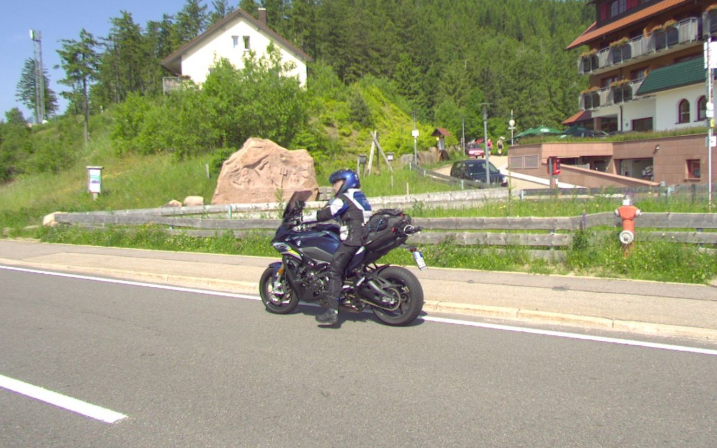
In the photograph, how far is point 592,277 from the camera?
735cm

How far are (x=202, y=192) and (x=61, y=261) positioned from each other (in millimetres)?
8107

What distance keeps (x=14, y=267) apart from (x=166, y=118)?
794 inches

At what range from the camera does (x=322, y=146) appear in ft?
98.1

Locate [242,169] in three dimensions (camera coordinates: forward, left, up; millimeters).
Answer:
(18658, 3944, 1856)

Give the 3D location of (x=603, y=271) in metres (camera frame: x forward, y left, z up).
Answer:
(7.58, -3.50, -0.66)

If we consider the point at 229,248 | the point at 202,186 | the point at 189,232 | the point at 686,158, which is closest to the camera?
the point at 229,248

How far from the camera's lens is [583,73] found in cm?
4271

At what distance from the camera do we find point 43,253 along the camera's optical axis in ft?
43.7

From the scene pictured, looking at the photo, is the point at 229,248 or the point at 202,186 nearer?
the point at 229,248

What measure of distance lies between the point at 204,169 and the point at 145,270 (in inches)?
482

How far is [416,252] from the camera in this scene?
5.50 metres

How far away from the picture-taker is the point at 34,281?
9916mm

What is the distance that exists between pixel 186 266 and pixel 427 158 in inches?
1114

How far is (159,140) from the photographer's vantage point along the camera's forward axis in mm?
30747

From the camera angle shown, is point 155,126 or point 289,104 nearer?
point 289,104

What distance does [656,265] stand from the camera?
734cm

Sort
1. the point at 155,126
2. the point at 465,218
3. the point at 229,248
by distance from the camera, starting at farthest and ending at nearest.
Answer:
the point at 155,126, the point at 229,248, the point at 465,218

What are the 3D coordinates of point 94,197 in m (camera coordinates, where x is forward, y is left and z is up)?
(20.62, 9.73, 0.97)

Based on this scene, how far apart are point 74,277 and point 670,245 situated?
9.92 metres

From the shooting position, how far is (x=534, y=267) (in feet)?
26.4

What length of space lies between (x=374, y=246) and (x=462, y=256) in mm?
958

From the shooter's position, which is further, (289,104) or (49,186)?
(49,186)
